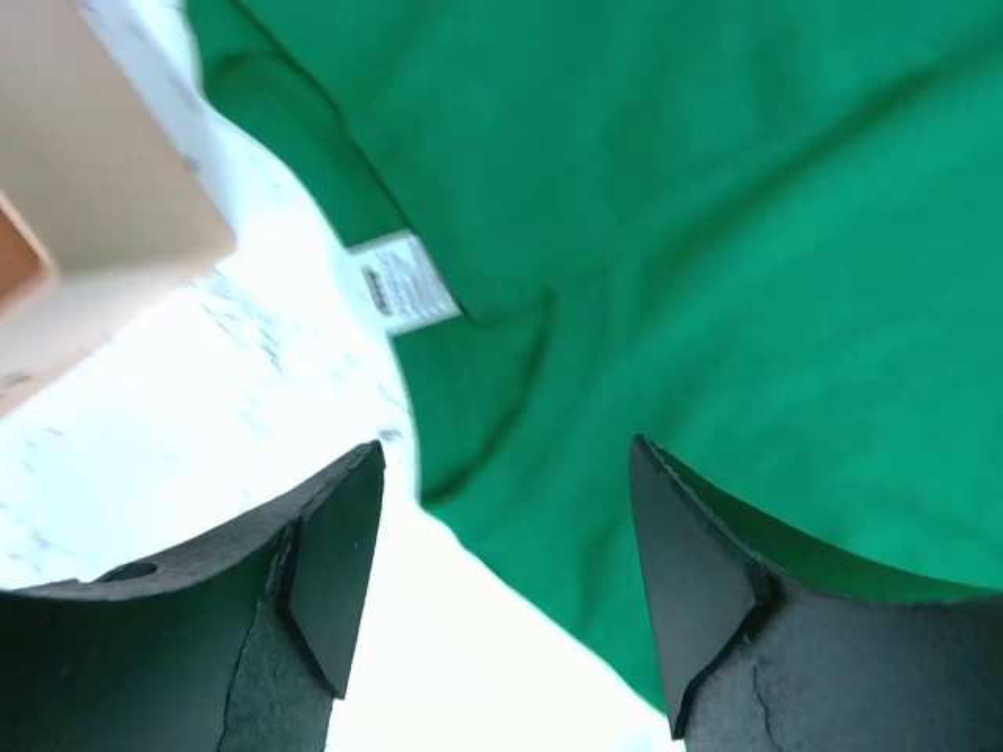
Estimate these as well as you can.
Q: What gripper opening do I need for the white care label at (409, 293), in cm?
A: That'd be about 2.6 cm.
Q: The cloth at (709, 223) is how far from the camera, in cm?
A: About 20.4 cm.
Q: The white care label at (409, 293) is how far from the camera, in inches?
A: Around 8.5 in.
